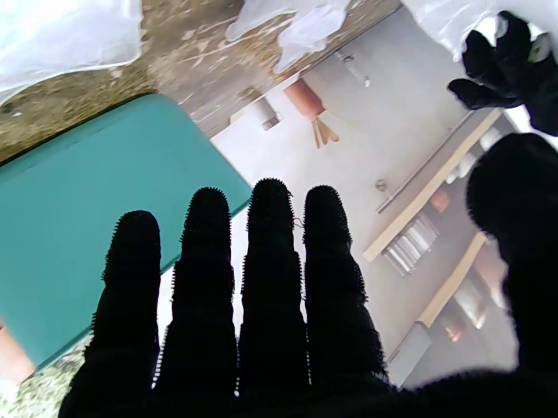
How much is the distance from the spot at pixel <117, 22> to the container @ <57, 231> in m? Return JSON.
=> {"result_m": 0.160}
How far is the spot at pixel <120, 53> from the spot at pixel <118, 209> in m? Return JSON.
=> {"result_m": 0.121}
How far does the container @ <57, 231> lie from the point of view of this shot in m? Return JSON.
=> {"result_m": 0.244}
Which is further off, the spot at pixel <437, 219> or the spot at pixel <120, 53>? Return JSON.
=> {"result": "spot at pixel <437, 219>"}
